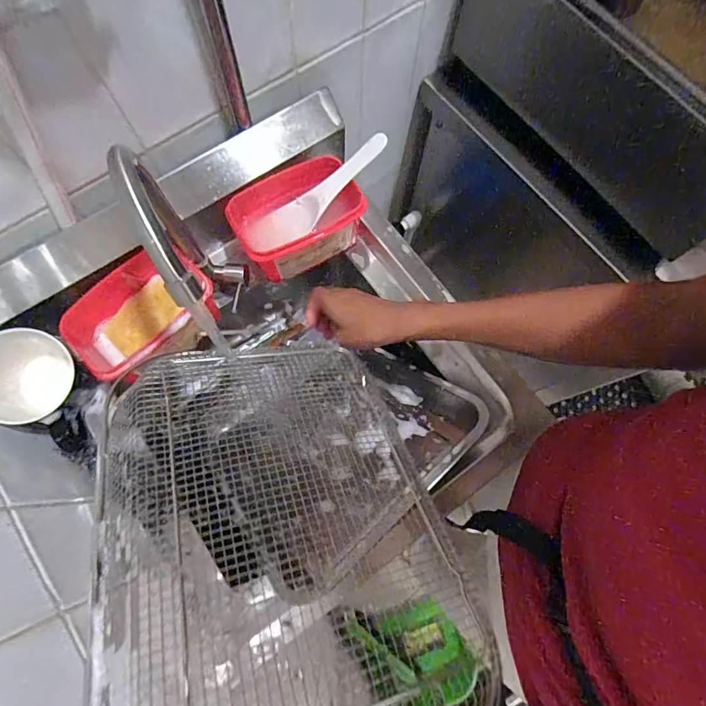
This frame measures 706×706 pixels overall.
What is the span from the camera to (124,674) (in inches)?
9.12

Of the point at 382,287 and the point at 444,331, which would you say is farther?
the point at 382,287

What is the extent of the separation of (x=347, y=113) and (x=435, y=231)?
13.54 inches

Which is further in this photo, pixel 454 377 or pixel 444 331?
pixel 454 377

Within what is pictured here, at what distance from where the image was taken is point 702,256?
1.767ft

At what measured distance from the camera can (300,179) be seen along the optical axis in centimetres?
54.3

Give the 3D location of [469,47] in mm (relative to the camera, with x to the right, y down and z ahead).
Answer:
(176, -461, 638)

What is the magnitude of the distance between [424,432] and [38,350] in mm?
481

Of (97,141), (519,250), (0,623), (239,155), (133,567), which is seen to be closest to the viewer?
(133,567)

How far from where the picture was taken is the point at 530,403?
546mm

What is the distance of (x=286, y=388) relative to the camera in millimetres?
599

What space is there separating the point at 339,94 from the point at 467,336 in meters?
0.443

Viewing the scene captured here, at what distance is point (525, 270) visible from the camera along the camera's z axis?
933mm

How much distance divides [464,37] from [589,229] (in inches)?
13.35

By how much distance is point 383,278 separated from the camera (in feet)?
1.929

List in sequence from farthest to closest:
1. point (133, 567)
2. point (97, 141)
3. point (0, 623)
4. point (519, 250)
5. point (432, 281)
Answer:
point (519, 250) > point (432, 281) > point (97, 141) > point (0, 623) > point (133, 567)

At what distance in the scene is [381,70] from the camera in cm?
62.2

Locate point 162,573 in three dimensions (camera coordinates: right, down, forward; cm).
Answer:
(-11.5, 13.3, 25.5)

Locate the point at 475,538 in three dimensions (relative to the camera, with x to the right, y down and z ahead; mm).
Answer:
(138, 208, 474)

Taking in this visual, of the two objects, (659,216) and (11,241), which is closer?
(11,241)

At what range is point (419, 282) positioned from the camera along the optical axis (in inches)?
22.83

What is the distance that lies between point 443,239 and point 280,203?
48.7 cm

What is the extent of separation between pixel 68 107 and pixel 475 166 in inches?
25.61
